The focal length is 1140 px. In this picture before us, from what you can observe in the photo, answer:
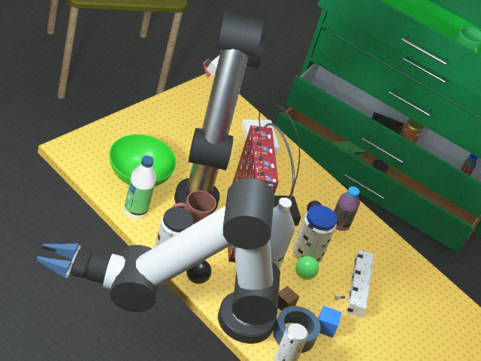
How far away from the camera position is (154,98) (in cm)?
328.5

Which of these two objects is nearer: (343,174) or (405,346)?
(405,346)

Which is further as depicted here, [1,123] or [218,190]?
[1,123]

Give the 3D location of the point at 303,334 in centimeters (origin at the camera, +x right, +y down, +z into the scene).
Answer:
(14.5, 35.4, 262.4)

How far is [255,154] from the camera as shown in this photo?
276.0 centimetres

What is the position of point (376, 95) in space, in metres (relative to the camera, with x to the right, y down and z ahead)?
(0.500, -0.314, 4.195)

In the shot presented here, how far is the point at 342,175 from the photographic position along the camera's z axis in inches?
168.53

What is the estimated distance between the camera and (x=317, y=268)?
2.896 m

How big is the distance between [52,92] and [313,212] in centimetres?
173.5

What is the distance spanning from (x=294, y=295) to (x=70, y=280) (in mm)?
1121

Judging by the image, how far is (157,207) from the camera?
9.791ft

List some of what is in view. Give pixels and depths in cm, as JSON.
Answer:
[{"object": "jar", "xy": [315, 233], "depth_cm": 287.6}]

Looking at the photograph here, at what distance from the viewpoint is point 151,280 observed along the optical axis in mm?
2620

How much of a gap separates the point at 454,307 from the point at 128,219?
2.887 feet

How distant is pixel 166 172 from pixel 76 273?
50.2cm

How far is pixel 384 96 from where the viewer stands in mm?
4178

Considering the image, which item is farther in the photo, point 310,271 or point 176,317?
point 176,317

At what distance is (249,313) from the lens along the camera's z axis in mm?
2675
